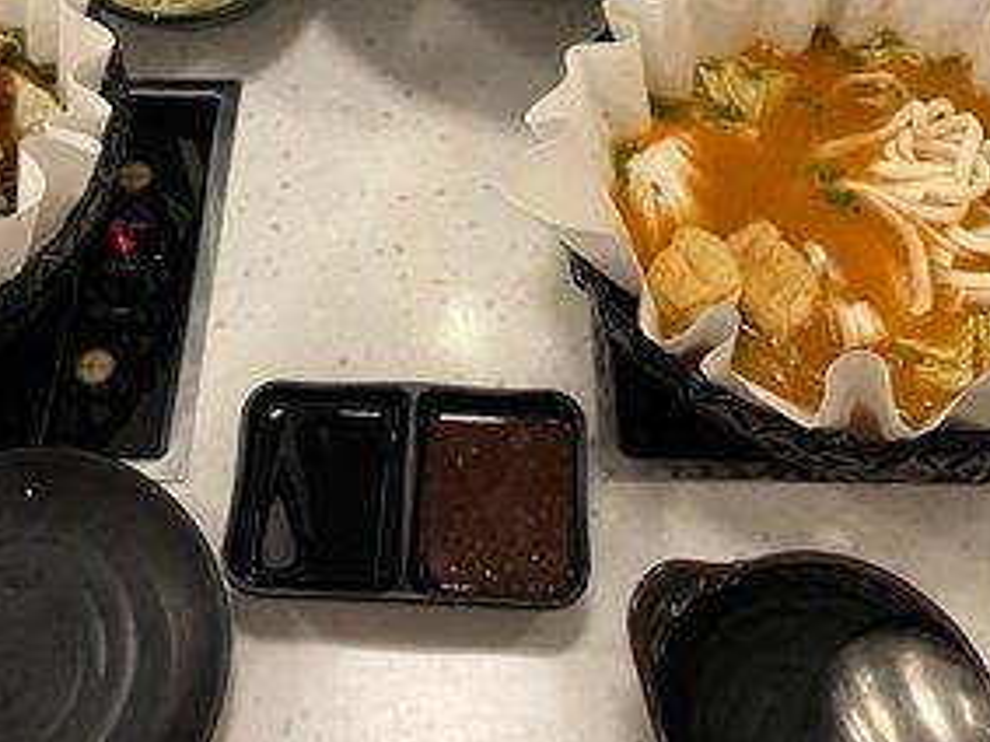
Depth estimate for the black square tray seen at (369, 491), please. Give it in m. Leave out the unit.

0.689

Depth estimate for the spot at (694, 85), please. Give it in m. Leave out the unit.

0.747

Depth estimate for the metal spoon seen at (949, 736), please. Give it in m. Leave out the unit.

0.606

Depth estimate for the spot at (299, 243), please. Give it in m. Leave out the unit.

0.782

Depth estimate for the spot at (554, 309), please. Give it in m. Leave out the unit.

0.755

Depth estimate for the spot at (208, 425), please. Give it in m. Leave out the unit.

0.730

For the log: distance between the metal spoon seen at (949, 736) and the black square tray seen at (369, 491)? Give it in m. Leave out the unit.

0.219

